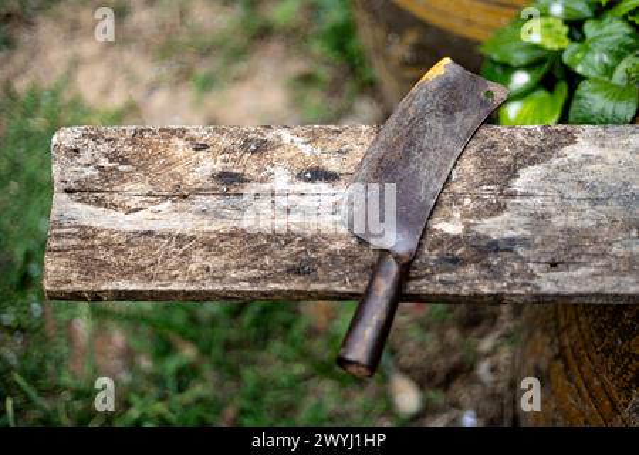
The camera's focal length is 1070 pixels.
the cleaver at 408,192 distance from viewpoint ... 103.0 centimetres
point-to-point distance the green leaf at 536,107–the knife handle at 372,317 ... 41.5 centimetres
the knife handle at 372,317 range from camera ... 97.8 centimetres
